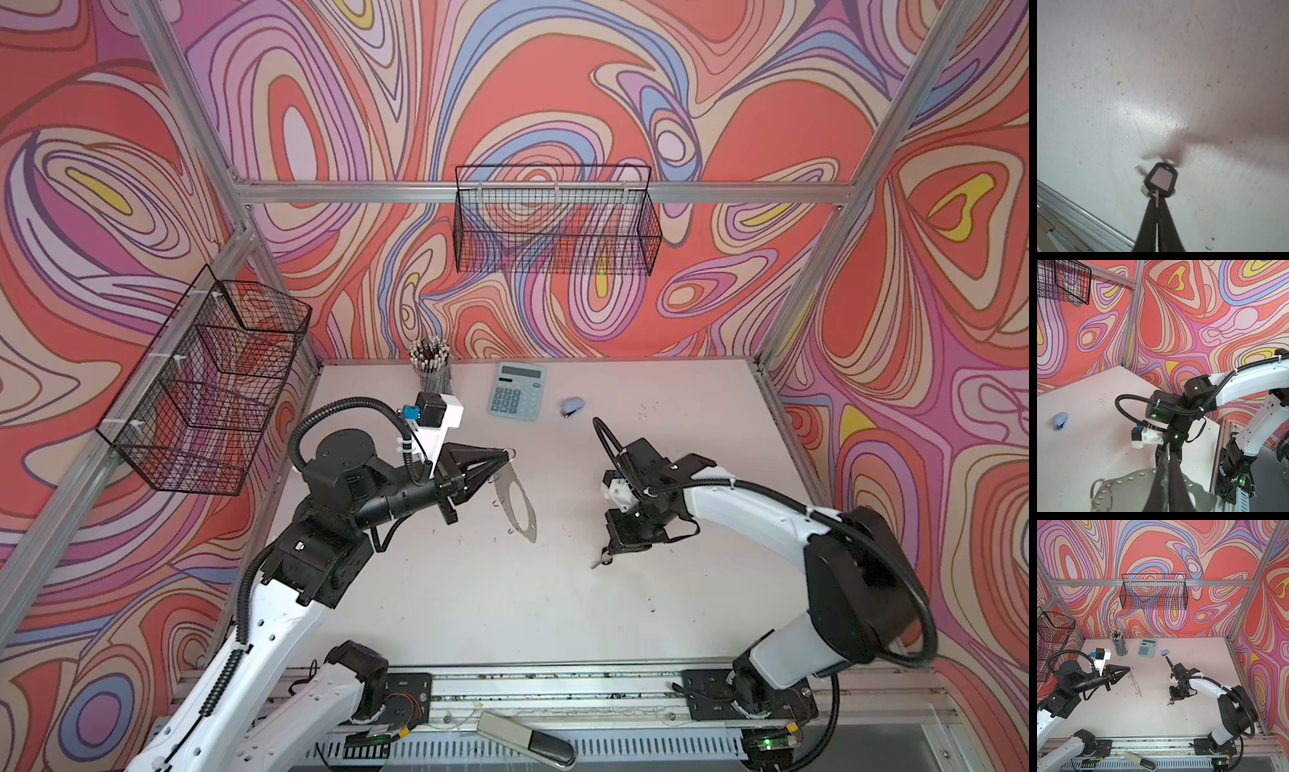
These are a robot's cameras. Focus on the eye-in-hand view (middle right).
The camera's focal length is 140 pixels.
Which sits in front relative to the camera, point (1111, 364) or point (1153, 465)?
point (1153, 465)
What's farther from the viewpoint: point (1223, 477) or point (1157, 356)?
point (1157, 356)
From the camera, how far is point (1142, 270)? Give it in centimetres. No need to be exact.
74 cm
Estimate, in the real 3D scene, the distance from point (1224, 433) to point (1153, 465). Give it in centimetres. No need to be exact.
41 cm
How far into the scene is point (1224, 433), counting from the camera? Give it in centimetres. No need to be exact.
71 cm
In this picture, how far from the camera is point (1227, 490)? Give it in centimetres. No need to be exact.
48 cm
Find the real distance, not the image one, between point (1157, 356) and point (1142, 270). Give it in centimetres. No need to be exact.
43 cm
